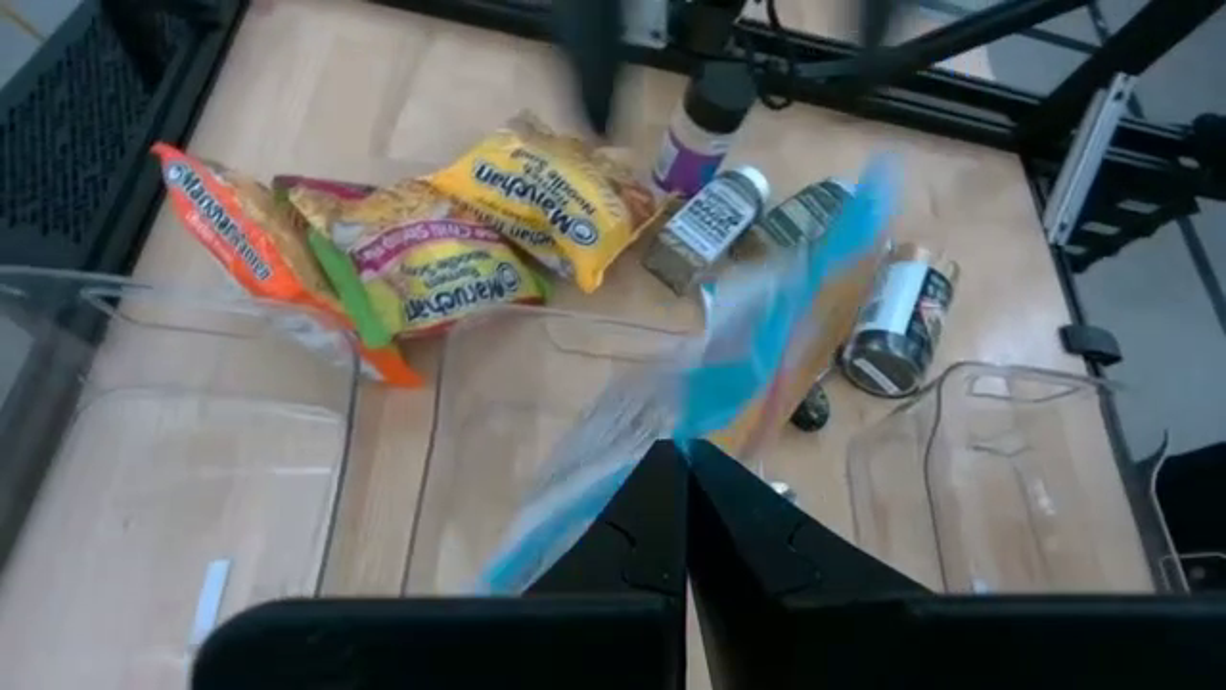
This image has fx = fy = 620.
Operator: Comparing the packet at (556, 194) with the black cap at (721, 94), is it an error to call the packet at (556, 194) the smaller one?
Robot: Yes.
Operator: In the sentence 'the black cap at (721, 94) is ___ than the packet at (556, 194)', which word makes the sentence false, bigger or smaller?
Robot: Bigger.
